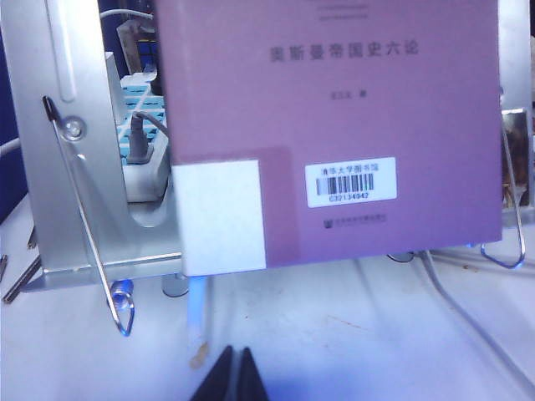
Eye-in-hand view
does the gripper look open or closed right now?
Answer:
the gripper looks closed, with its dark tips right next to each other.
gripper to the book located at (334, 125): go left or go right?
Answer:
right
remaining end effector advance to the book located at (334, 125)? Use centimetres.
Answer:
8.1
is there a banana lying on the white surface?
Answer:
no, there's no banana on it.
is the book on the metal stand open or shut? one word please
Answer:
shut
